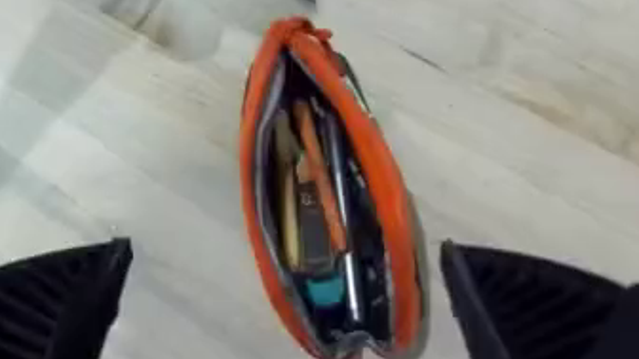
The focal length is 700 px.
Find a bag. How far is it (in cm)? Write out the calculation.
Location: (331, 221)
Endpoints: (274, 22), (366, 344)
Apparent span = sqrt((366 - 274)**2 + (344 - 22)**2) = 335 px
Real span ~ 20.6 cm
Depth = focal length * real span / apparent span = 700 * 20.6 / 335 = 43.0 cm
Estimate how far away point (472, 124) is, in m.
0.49
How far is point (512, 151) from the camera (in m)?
0.48
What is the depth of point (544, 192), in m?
0.46
